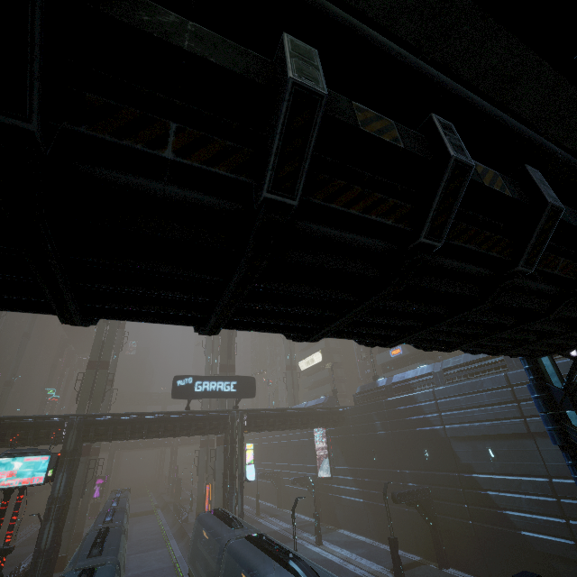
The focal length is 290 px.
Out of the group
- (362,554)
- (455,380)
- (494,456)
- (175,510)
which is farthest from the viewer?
(175,510)

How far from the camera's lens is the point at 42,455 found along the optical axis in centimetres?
1595

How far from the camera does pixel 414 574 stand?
66.9 feet

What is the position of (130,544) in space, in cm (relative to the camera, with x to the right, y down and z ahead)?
(-2004, 3248, 3653)

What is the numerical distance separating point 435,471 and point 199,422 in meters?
21.0

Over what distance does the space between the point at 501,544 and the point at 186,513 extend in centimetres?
4126

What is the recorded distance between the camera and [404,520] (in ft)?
82.2

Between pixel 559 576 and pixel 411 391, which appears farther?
pixel 411 391

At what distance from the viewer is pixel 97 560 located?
59.6 feet

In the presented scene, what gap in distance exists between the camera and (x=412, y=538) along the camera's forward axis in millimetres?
24109

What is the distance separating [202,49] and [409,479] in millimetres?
31281

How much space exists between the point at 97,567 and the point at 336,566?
18590mm

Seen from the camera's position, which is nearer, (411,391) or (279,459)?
(411,391)

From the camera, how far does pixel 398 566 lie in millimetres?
19344

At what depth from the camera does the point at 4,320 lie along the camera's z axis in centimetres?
5684

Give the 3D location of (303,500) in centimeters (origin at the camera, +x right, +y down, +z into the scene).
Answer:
(205, 2932, 3984)

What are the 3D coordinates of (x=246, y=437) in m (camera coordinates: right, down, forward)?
(-9.21, 32.78, 63.38)

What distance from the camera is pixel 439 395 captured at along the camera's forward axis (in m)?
23.5

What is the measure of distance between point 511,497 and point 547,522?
1865 millimetres

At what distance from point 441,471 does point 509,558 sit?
18.7ft

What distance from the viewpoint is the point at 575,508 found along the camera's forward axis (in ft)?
50.8

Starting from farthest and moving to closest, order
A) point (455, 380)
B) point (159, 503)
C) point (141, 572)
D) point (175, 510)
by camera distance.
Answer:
1. point (159, 503)
2. point (175, 510)
3. point (141, 572)
4. point (455, 380)

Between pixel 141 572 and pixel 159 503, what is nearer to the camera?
pixel 141 572
